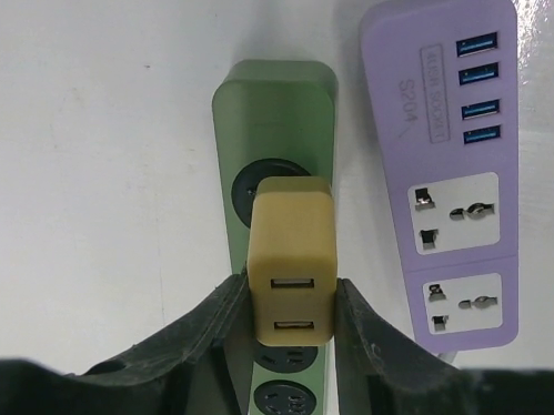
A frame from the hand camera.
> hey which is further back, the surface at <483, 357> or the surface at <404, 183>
surface at <483, 357>
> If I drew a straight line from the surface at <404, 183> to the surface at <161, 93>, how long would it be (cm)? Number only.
10.8
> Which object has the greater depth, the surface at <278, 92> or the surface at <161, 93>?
surface at <161, 93>
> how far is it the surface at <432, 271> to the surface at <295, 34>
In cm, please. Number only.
11.1
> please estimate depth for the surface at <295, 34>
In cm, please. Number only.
17.0
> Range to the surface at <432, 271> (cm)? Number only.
18.2
